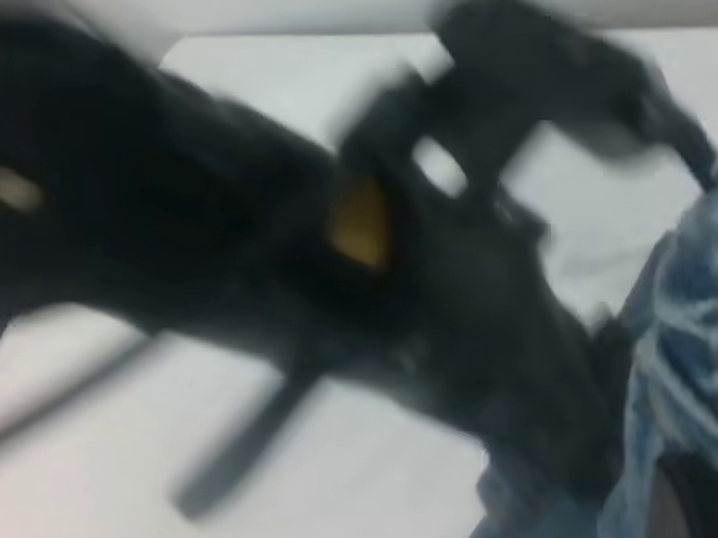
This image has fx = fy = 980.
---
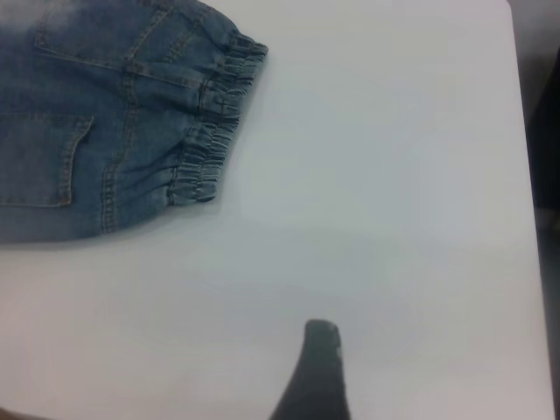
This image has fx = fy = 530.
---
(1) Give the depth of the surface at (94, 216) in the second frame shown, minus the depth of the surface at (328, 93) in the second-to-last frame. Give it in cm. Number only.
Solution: -17.8
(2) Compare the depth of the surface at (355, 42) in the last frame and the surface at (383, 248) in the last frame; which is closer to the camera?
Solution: surface at (383, 248) in the last frame
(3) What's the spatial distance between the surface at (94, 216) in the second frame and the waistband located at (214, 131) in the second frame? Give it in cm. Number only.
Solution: 13.8
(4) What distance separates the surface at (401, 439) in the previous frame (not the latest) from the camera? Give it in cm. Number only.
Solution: 46.5
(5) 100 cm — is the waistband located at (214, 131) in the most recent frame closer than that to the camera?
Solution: Yes.
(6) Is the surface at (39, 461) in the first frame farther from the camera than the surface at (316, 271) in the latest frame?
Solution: Yes.
